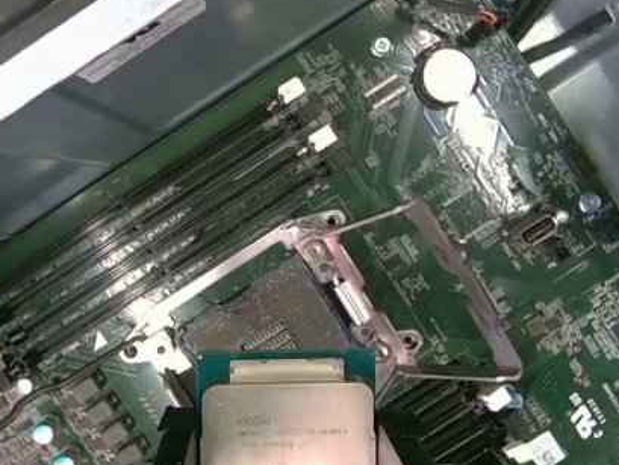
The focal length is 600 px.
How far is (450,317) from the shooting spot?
0.25 meters

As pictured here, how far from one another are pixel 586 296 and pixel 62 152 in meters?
0.20

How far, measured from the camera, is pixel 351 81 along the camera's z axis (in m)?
0.23

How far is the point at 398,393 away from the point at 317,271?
2.32 inches

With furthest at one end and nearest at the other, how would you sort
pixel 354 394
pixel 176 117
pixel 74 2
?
pixel 176 117 → pixel 354 394 → pixel 74 2

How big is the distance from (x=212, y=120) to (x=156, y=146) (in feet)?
0.08

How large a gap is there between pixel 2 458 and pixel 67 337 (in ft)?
0.19

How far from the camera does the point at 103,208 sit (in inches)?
9.05

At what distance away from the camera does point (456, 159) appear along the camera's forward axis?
0.24 m

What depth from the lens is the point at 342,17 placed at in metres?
0.23

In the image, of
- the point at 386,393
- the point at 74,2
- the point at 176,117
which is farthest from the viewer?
the point at 386,393

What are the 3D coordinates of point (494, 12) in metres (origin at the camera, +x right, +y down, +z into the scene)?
(0.066, -0.079, 0.216)

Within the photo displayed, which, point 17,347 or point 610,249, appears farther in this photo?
point 610,249

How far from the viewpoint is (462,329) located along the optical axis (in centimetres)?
24.6

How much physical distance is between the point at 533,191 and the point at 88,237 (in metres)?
0.18

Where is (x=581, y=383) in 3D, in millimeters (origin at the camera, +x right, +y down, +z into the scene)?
(108, 60, 252)

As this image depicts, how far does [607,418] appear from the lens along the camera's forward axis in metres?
0.25

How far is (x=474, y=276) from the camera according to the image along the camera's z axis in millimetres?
245

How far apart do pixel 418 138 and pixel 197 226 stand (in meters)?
0.09

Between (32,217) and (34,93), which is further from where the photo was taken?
(32,217)

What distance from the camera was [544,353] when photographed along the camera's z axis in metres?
0.25

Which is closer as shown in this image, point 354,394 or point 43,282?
point 354,394

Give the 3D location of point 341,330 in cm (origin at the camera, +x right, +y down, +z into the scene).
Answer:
(1.2, 3.8, 23.8)
